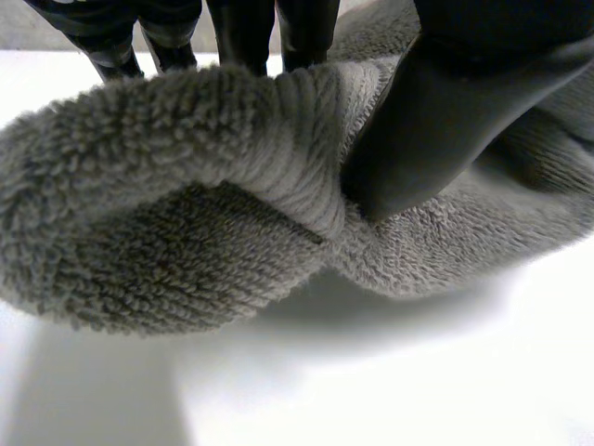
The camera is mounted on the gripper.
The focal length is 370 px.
Q: depth from camera for the spot at column 49, row 35
Use inches. Round it.
A: About 22 inches from the camera.
Q: Is the spot at column 57, row 39 less than 30 inches out from the lens?
A: Yes.
Q: In this picture, how far from the camera is the spot at column 51, row 55? Use inches. Round it.
A: The spot at column 51, row 55 sits about 21 inches away.
Q: Quick one: depth of the spot at column 22, row 23? Use inches. Round it.
A: It's about 21 inches away.
